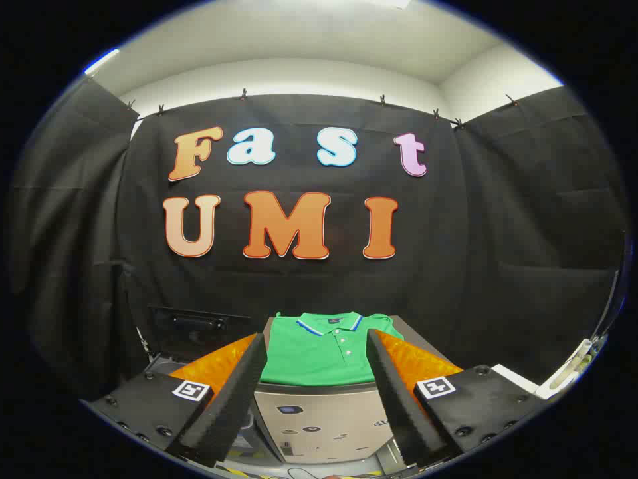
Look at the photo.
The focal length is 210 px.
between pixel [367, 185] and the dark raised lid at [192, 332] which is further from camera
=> Pixel [367, 185].
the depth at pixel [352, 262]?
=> 96.4 centimetres.
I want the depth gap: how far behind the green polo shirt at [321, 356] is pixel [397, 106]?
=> 63.0 centimetres.
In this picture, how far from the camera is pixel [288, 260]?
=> 92.8 centimetres.
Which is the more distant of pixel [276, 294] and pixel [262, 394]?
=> Pixel [276, 294].
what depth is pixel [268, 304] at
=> 92.1 centimetres.
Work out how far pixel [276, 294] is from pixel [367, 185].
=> 71.8 centimetres.
